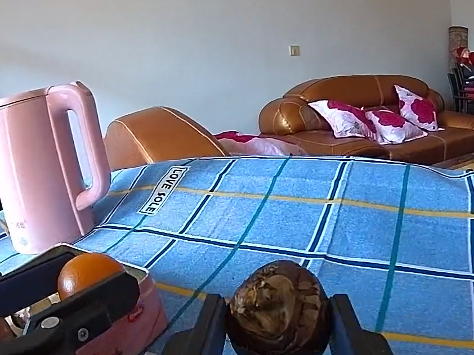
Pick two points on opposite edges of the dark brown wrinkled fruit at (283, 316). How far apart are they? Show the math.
True span ≈ 3.4 cm
Edge pixels: (231, 341), (326, 297)
Span in pixels = √((326 - 231)² + (341 - 297)²) = 105 px
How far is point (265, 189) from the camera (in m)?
0.415
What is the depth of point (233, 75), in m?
2.426
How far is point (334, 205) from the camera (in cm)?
36.7
